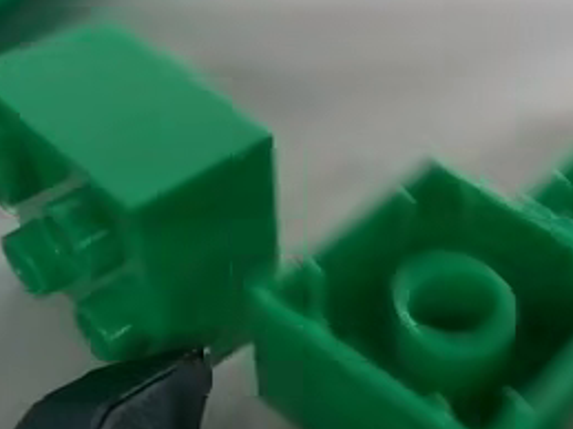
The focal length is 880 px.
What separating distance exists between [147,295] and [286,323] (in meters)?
0.023

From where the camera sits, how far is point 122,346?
113 mm

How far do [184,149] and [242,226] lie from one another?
0.012 metres

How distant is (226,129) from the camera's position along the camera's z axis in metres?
0.108

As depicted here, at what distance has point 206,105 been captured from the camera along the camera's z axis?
0.367 ft

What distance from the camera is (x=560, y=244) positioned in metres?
0.097

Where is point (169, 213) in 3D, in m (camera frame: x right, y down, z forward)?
(-0.013, 0.000, 0.102)

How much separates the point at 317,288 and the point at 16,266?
0.044 m

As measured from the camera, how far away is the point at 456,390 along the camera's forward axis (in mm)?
91

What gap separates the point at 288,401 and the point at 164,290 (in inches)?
0.77

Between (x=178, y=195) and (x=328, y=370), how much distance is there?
2.6 centimetres

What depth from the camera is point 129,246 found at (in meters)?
0.104

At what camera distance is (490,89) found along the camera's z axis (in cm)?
16.3

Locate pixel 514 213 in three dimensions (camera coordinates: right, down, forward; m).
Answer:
(0.026, 0.000, 0.100)

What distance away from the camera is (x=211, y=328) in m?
0.115

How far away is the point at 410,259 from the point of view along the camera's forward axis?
0.105m

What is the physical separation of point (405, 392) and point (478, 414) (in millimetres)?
14

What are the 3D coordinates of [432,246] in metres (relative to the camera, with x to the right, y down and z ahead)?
(0.018, 0.004, 0.106)
